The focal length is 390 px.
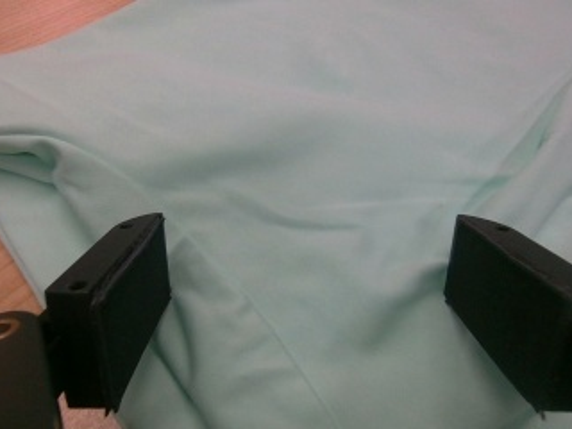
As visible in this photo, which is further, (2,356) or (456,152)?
(456,152)

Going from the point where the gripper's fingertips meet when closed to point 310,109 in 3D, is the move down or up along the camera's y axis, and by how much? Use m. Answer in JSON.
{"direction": "up", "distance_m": 0.042}

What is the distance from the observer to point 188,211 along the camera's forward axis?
103 mm

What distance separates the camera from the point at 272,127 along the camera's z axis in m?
0.121

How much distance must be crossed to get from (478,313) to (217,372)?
5.8 centimetres

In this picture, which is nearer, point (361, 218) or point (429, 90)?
point (361, 218)

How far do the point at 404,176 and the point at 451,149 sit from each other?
0.022m

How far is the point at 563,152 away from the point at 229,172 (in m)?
0.111

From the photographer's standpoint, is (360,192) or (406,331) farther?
(360,192)

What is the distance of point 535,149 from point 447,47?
6.3cm

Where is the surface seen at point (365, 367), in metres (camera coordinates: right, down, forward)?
(0.018, 0.034, 0.087)

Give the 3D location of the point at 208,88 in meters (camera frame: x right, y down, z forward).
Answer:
(-0.027, -0.044, 0.135)

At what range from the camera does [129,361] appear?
7.1 centimetres

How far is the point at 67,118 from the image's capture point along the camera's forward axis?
0.116 metres

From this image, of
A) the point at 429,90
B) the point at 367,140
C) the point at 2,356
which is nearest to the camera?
the point at 2,356

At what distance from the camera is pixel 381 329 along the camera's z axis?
92 mm

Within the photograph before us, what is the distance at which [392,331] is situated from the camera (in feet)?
0.301

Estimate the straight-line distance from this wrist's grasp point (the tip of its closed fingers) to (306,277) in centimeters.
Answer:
1.9

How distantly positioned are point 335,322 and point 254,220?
0.033 metres

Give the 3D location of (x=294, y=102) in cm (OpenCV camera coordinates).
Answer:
(0.3, -3.7, 13.0)

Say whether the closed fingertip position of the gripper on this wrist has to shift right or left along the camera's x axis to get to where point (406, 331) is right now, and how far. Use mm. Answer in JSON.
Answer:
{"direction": "right", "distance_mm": 22}

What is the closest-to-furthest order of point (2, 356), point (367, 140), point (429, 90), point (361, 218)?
point (2, 356), point (361, 218), point (367, 140), point (429, 90)

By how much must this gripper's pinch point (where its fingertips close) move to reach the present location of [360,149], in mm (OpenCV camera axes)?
(17, -28, 10)

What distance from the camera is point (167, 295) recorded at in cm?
9.0

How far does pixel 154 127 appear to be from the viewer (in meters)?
0.118

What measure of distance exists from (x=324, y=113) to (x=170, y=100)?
51 mm

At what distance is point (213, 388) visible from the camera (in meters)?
0.082
